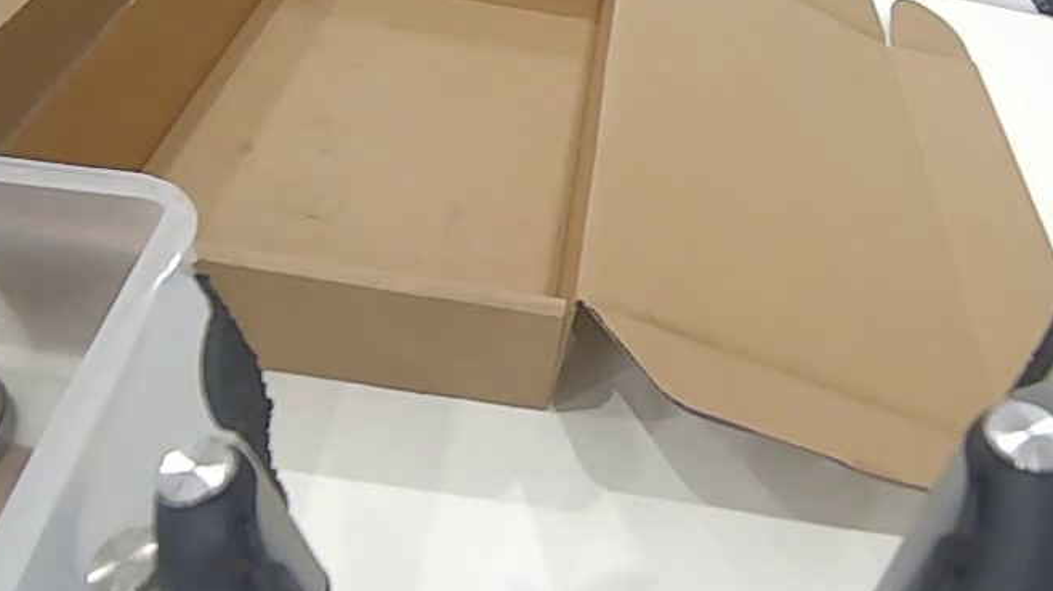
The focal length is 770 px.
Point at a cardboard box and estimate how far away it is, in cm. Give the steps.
Pixel: (438, 108)
Edge pixels: (79, 52), (1041, 226)
Size in the image = √((1041 - 79)² + (226 - 52)²) = 978 px
Real size ≈ 48.5 cm
Depth = focal length × real size / size in the image = 770 × 48.5 / 978 = 38.2 cm
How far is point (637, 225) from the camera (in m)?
0.298
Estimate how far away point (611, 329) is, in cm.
25.3
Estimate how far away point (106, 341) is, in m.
0.194
